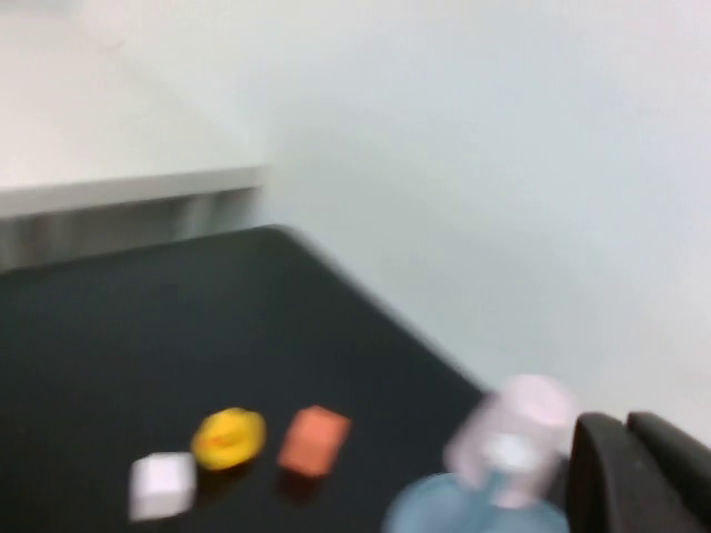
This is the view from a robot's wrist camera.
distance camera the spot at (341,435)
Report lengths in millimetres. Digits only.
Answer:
546
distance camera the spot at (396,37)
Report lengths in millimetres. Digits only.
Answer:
679
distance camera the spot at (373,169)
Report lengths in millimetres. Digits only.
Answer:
736
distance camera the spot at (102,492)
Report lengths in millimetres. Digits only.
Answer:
447
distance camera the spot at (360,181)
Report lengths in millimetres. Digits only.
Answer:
755
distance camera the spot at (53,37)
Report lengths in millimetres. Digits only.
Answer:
1062
